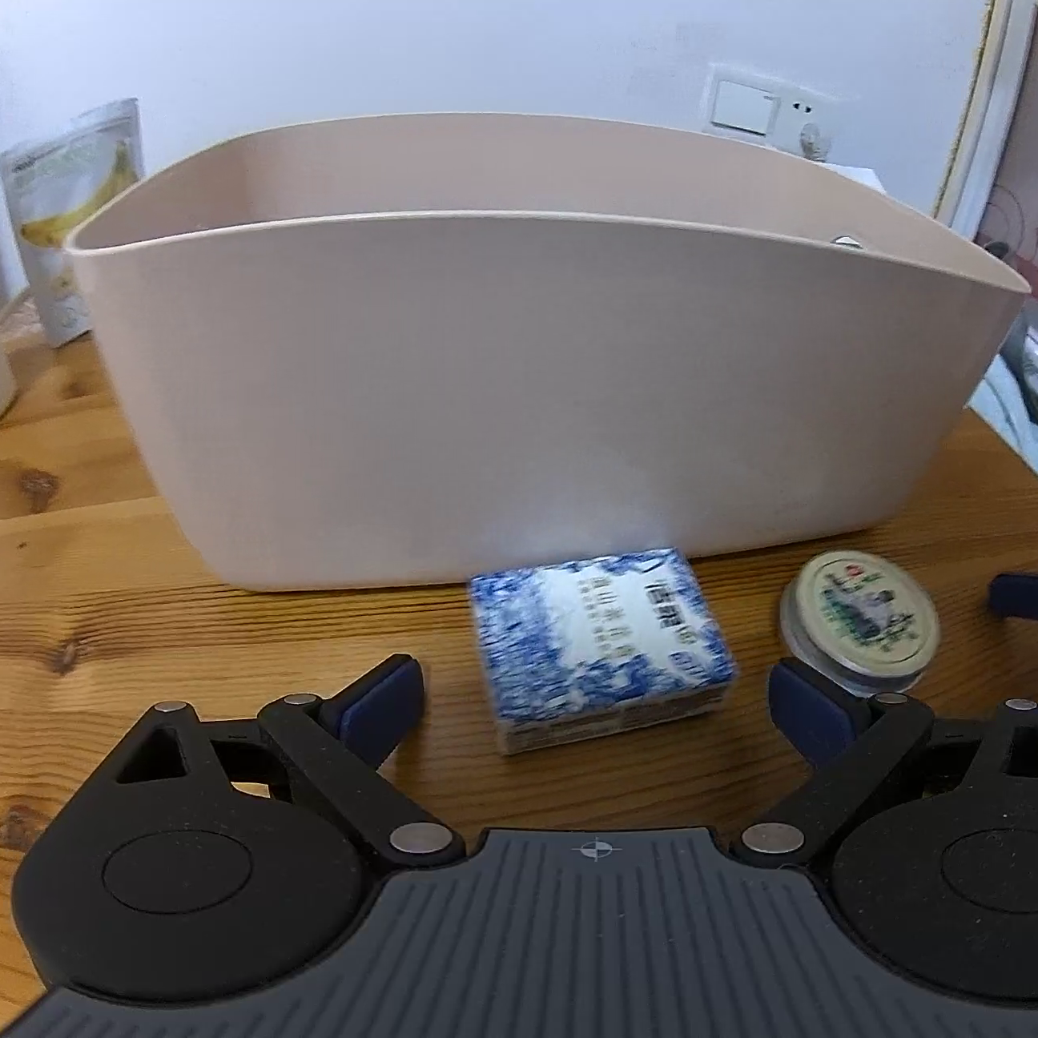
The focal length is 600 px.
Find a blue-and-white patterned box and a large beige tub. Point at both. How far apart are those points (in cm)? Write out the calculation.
Blue-and-white patterned box: at (599, 646), depth ≈ 14.9 cm
Large beige tub: at (518, 381), depth ≈ 12.3 cm
Offset across the image ≈ 6.4 cm
Depth offset = 14.9 - 12.3 = 2.6 cm
Straight-line distance = sqrt(offset across the image^2 + depth offset^2) = sqrt(6.4^2 + 2.6^2) = 6.9 cm
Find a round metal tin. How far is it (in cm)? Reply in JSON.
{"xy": [858, 622], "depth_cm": 16.8}
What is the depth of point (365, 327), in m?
0.103
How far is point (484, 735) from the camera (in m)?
0.149
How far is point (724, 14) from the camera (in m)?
0.436
